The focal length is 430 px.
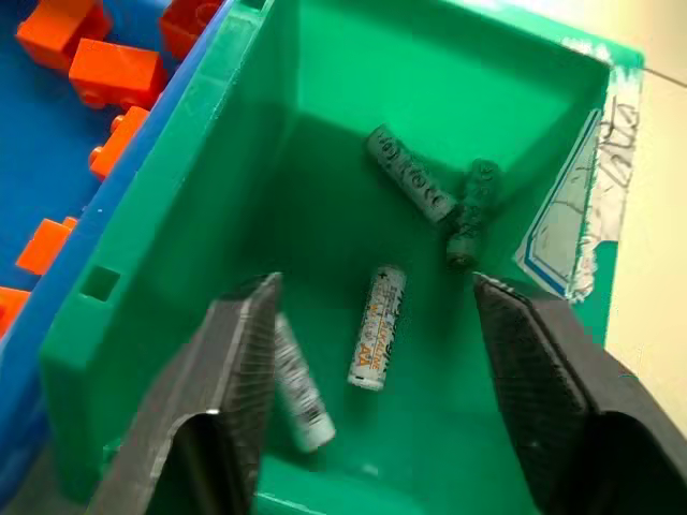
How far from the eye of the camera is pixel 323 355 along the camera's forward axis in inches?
6.48

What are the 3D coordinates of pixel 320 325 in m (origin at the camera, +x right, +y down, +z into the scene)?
(-0.007, 0.027, 0.169)

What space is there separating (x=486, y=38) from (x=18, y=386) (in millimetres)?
163

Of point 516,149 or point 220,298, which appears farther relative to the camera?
point 516,149

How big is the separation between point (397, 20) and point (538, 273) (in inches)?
3.74

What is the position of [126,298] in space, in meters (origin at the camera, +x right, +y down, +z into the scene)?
(-0.046, 0.009, 0.091)

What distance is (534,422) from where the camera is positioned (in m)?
0.070

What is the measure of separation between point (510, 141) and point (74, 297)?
164mm

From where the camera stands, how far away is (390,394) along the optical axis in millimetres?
163

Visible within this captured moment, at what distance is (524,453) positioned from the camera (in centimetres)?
7.2

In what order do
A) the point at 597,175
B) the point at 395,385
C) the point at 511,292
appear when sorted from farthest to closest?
the point at 395,385 > the point at 597,175 > the point at 511,292

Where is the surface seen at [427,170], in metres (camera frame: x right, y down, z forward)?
(0.042, -0.041, 0.199)

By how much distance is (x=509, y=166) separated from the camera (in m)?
0.185

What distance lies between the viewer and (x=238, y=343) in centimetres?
6.9

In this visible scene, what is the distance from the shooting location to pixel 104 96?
0.174 meters

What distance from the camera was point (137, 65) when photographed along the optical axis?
172 mm

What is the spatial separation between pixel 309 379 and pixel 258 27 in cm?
11.7

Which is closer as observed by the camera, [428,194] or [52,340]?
[52,340]

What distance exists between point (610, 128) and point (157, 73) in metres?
0.170

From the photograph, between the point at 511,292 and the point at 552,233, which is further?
the point at 552,233

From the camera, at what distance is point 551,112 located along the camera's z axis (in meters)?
0.155

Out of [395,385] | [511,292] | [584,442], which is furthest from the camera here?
[395,385]

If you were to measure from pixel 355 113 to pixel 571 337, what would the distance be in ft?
0.487
